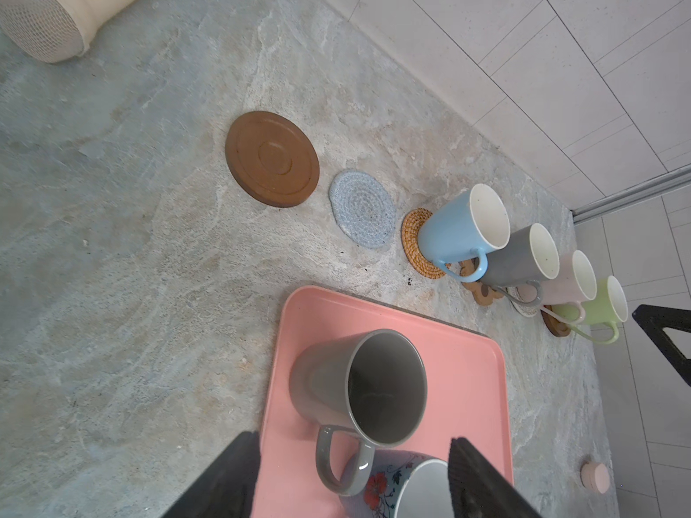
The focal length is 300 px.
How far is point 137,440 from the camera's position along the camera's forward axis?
0.224m

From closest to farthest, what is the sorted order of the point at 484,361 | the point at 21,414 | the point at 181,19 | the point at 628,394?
the point at 21,414, the point at 181,19, the point at 484,361, the point at 628,394

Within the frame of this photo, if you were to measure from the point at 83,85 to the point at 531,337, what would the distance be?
2.269ft

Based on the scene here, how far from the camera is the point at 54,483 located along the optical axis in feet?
0.647

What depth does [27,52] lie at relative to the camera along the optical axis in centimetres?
25.3

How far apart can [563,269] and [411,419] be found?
0.404 metres

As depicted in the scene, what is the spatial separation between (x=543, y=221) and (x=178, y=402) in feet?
2.583

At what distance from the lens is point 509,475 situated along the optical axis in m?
0.401

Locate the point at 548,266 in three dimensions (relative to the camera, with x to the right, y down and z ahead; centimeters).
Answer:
(30.4, 1.2, 43.0)

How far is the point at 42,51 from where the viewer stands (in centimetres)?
25.4

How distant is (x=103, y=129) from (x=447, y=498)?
1.376 feet

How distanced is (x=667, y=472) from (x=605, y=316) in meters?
0.365

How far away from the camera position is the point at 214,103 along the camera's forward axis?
336 millimetres

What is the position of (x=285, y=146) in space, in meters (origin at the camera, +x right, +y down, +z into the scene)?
(-0.070, -0.122, 0.358)

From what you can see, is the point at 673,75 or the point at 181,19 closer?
the point at 181,19

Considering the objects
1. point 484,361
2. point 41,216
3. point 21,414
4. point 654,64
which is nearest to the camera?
point 21,414

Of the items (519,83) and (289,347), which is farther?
(519,83)

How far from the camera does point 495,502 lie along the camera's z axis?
0.204ft

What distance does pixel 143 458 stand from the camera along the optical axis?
0.222 metres

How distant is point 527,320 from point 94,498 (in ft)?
2.036

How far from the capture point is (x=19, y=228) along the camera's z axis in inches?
8.94

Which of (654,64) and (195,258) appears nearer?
(195,258)

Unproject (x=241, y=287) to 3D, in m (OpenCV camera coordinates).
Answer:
(-0.102, 0.027, 0.295)
